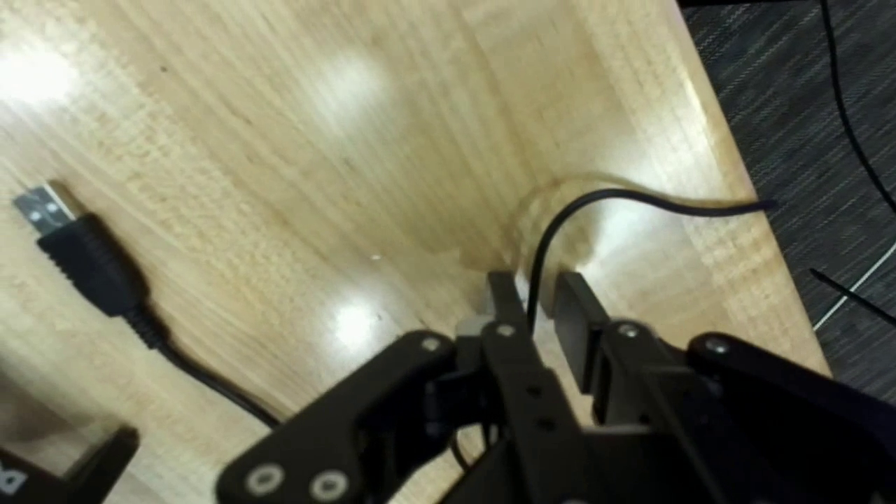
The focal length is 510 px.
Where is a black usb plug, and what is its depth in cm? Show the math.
Pixel: (75, 240)
Endpoints: (31, 189), (164, 340)
Size in pixels = √((164 - 31)² + (340 - 189)²) = 201 px
Real size ≈ 5.7 cm
Depth = focal length × real size / size in pixels = 510 × 5.7 / 201 = 14.5 cm
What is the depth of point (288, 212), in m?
0.154
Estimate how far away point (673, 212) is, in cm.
16.3
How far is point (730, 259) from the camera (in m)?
0.171
